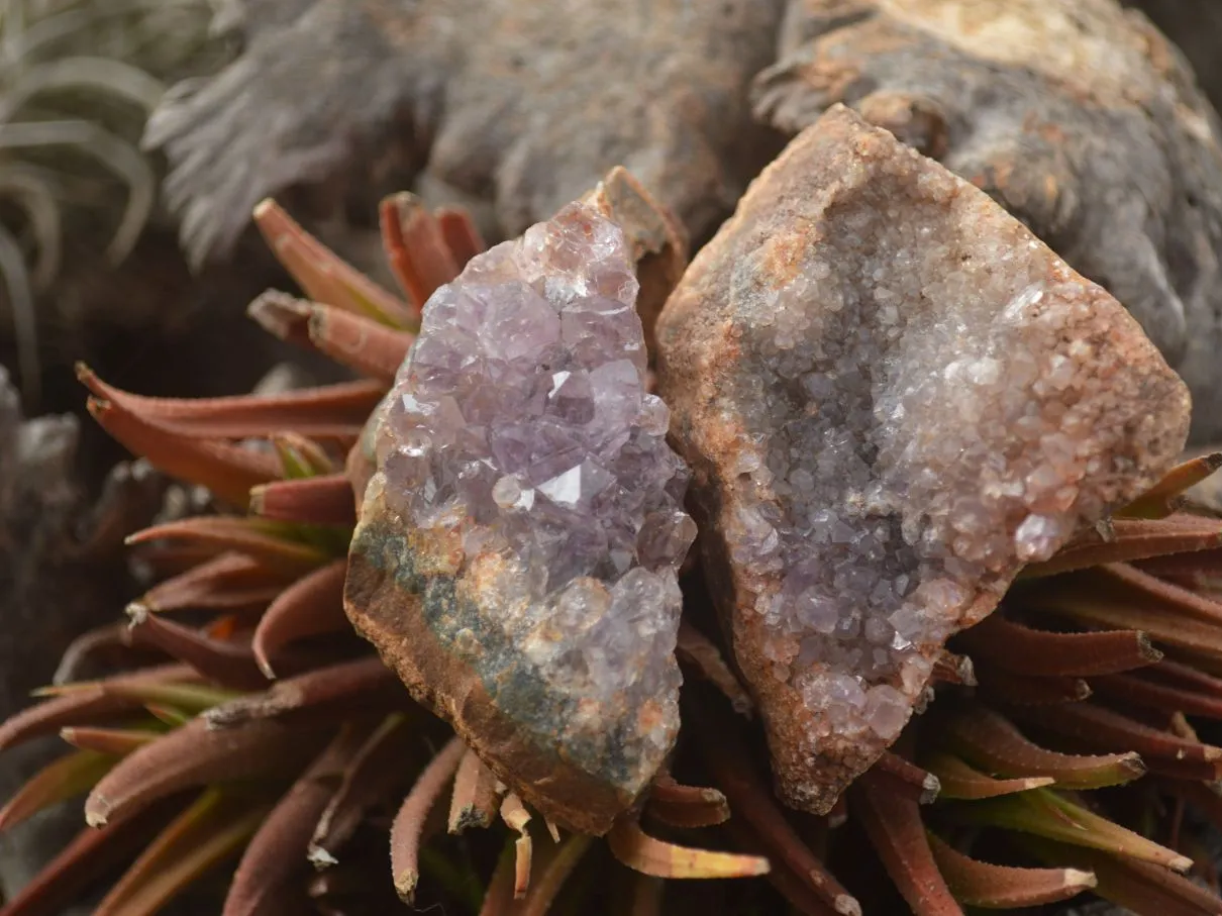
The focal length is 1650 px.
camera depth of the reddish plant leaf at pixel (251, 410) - 17 centimetres
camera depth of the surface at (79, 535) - 22 centimetres
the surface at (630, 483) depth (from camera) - 14 centimetres
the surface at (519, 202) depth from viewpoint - 22 centimetres
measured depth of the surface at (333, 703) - 16 centimetres
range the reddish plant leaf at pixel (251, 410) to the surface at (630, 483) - 5 centimetres
